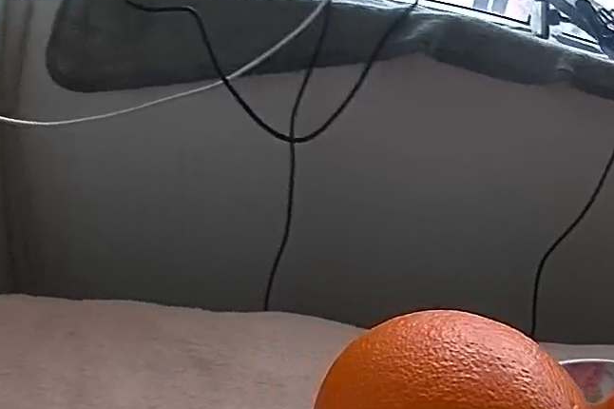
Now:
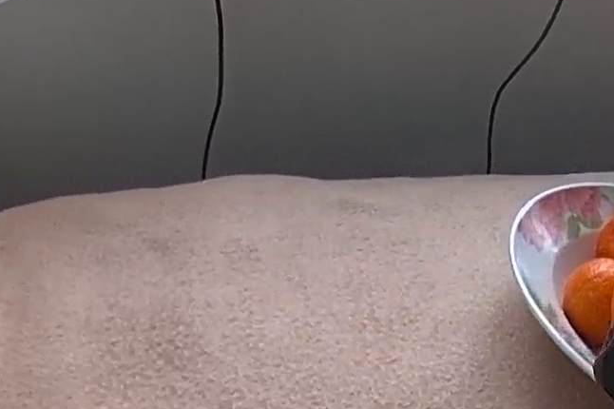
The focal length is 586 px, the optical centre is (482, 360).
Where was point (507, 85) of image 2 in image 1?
[554, 251]
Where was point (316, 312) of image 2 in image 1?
out of view
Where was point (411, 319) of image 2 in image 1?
out of view
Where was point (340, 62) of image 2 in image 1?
[399, 216]
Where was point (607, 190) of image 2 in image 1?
[612, 367]
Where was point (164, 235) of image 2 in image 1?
[209, 356]
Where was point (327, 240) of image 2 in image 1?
hidden
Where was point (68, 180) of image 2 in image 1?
[146, 281]
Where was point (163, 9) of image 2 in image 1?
[243, 144]
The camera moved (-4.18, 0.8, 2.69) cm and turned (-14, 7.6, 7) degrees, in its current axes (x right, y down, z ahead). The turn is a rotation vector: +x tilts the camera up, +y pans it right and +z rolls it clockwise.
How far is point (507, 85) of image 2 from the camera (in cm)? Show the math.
Same point in image 1: (554, 251)
Lens distortion: too large to triangulate
Depth ≈ 45.4 cm
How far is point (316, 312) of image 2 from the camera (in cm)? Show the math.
Same point in image 1: out of view, so can't triangulate
Depth ≈ 23.3 cm
